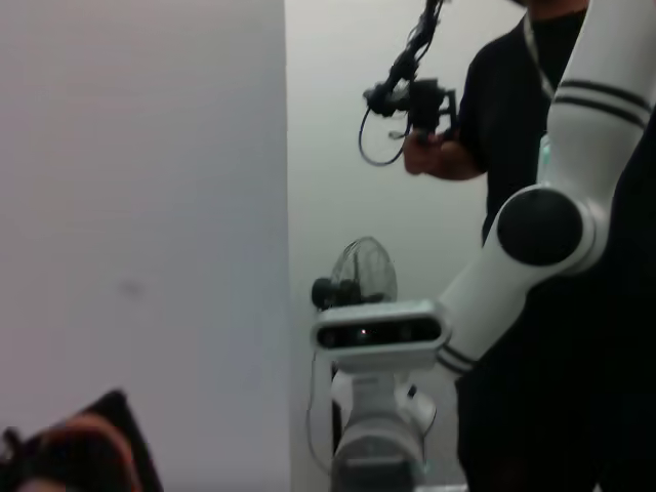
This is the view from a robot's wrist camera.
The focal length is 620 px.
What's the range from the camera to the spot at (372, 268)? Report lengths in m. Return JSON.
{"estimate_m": 2.666}
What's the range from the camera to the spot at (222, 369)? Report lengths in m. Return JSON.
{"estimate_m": 0.812}
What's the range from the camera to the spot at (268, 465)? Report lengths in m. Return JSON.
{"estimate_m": 0.804}
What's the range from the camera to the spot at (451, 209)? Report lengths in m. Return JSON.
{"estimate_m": 2.691}
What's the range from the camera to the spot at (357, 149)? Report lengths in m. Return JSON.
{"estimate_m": 2.721}
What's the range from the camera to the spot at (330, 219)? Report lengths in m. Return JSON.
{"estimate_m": 2.687}
